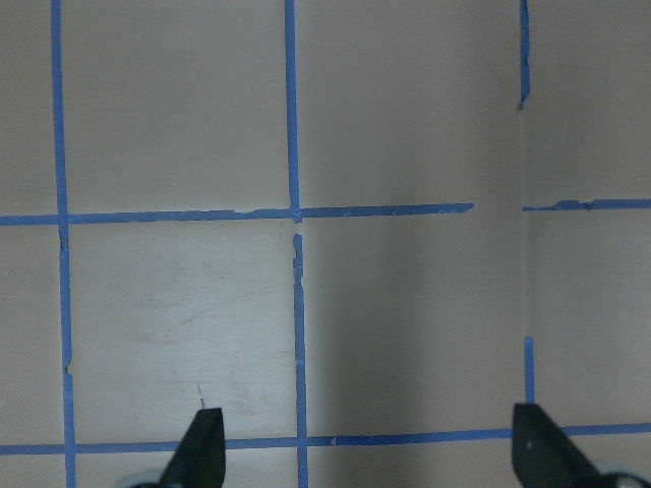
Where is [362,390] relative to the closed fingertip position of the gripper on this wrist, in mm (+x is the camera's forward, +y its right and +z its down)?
(336, 23, 98)

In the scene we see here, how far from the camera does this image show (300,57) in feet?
1.605

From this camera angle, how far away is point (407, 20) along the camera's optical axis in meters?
0.491

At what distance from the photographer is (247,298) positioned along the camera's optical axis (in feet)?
1.614

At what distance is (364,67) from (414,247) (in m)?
0.195

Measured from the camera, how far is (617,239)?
19.71 inches

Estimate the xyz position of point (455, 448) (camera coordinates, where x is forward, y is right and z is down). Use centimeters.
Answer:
(50.0, 13.3, 21.9)

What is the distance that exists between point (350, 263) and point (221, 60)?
0.250 meters

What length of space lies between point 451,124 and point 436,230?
0.112 meters

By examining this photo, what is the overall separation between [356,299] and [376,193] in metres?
0.113

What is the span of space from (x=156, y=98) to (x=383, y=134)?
239 millimetres

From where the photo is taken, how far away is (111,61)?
19.07 inches

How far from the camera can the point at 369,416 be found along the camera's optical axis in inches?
19.57

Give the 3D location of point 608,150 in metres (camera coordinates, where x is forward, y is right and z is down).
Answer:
(0.499, 0.296, -0.098)

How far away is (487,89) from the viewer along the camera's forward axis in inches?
19.46

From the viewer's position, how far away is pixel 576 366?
502 mm

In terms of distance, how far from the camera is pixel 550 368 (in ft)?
1.644

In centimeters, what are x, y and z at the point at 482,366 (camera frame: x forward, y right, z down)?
(49.9, 16.2, 13.1)

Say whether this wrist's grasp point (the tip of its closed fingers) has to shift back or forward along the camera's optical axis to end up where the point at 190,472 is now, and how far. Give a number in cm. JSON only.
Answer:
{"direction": "back", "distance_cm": 4.8}

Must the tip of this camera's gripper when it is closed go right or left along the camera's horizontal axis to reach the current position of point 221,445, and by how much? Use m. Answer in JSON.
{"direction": "left", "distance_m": 0.045}

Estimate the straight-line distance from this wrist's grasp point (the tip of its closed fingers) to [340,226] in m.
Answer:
0.341

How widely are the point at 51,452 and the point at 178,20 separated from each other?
470mm
